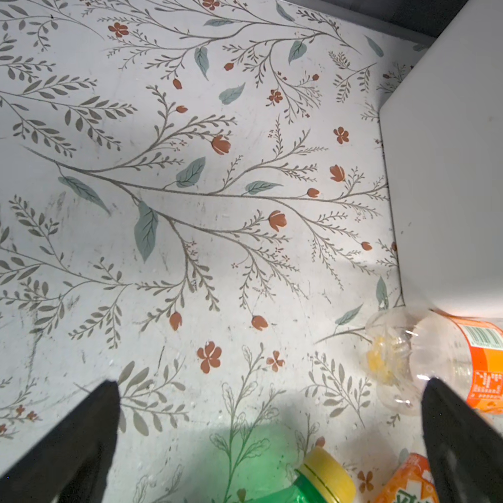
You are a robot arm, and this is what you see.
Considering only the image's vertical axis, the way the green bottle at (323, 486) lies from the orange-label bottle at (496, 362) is down.
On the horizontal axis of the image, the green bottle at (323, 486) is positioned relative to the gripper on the right.
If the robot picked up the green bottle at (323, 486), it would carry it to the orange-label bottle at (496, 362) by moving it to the right in the frame.
